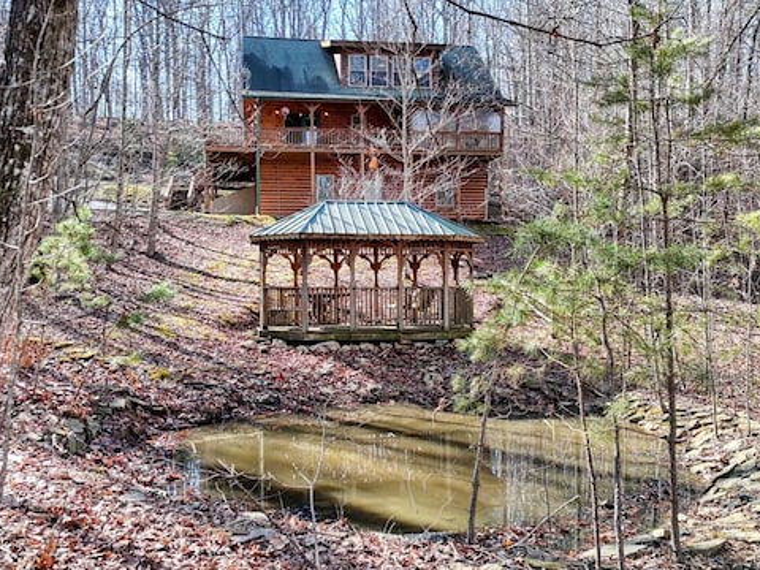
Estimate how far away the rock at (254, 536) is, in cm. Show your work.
Endpoints: (233, 538), (275, 531)
Physical size ≈ 37.6 cm
Size in the image = sqrt((275 - 233)^2 + (538 - 531)^2) = 43 px
Focal length ≈ 710 px
Distance from the camera = focal length * physical size / size in the image = 710 * 37.6 / 43 = 620.8 cm
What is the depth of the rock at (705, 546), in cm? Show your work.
Endpoints: (682, 551), (727, 544)
Physical size ≈ 39.5 cm
Size in the image = sqrt((727 - 682)^2 + (551 - 544)^2) = 46 px
Distance from the camera = focal length * physical size / size in the image = 710 * 39.5 / 46 = 609.7 cm
